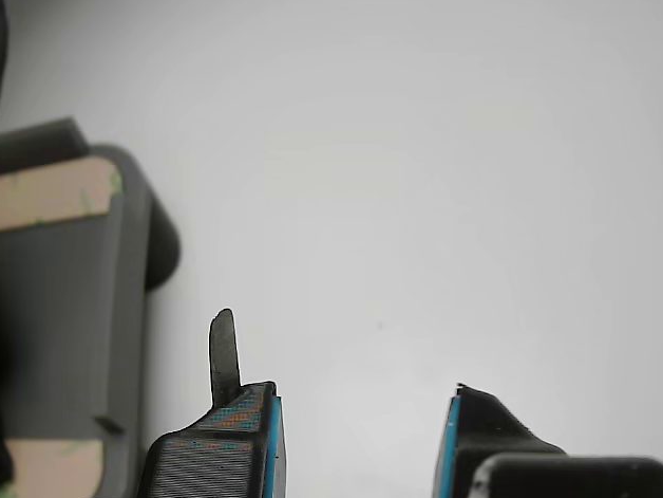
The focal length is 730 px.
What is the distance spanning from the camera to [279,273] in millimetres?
332

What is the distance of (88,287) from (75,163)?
0.213ft

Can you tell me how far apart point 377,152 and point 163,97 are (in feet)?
0.421

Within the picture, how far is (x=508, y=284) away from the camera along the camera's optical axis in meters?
0.313

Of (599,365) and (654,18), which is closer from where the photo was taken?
(599,365)

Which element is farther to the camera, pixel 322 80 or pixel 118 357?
pixel 322 80

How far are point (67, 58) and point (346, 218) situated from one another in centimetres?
22.3

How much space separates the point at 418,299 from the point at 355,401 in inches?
2.07

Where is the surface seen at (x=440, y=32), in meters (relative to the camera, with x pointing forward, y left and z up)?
(0.381, -0.060, 0.119)

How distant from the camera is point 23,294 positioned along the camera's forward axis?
0.940 feet

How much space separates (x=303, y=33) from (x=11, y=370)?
0.242 m

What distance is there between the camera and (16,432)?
0.849ft

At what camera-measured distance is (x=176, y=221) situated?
13.90 inches

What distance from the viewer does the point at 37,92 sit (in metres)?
0.413

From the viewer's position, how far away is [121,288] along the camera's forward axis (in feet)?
0.873

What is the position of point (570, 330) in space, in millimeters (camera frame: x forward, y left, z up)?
(300, -103, -35)

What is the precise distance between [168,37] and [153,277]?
161 mm

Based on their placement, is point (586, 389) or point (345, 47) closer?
point (586, 389)

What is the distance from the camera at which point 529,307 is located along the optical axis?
30.7 cm

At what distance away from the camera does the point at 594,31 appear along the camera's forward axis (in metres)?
0.368

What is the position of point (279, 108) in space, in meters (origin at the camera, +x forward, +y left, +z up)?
(0.373, 0.027, 0.073)
